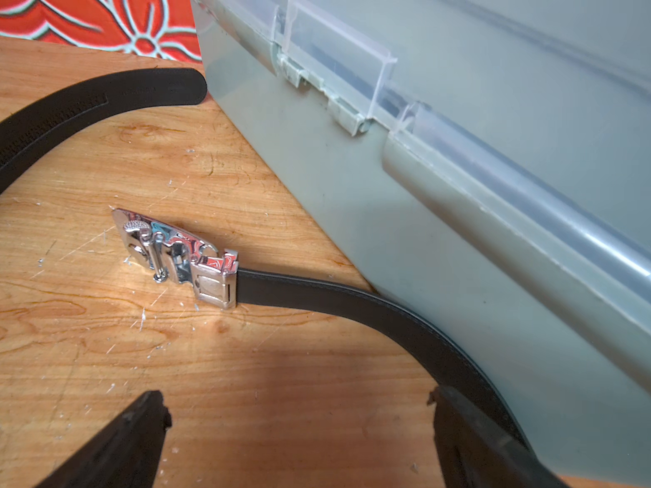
Query: After going 14 cm forward, am I still short of the buckle?
Result: nope
Query: What's the lateral misalignment of the buckle relative to the jaws, in cm?
Result: left: 7.9
Query: For the buckle, give the up-or-down offset from the gripper's boresight in the wrist image. [cm]
Result: up: 1.6
